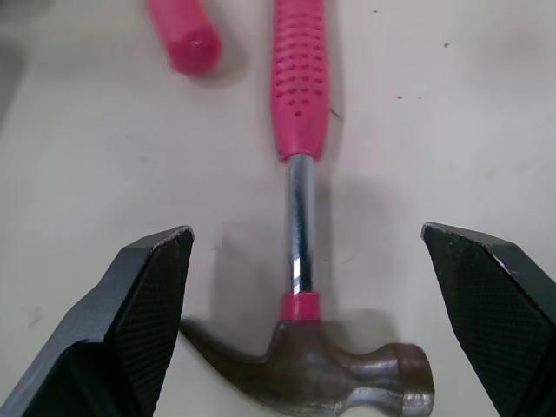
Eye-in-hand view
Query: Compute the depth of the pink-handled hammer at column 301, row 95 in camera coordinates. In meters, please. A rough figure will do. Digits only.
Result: 0.12
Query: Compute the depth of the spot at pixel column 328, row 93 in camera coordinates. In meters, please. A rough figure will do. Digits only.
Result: 0.12
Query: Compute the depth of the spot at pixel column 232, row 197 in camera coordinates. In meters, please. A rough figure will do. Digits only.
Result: 0.11
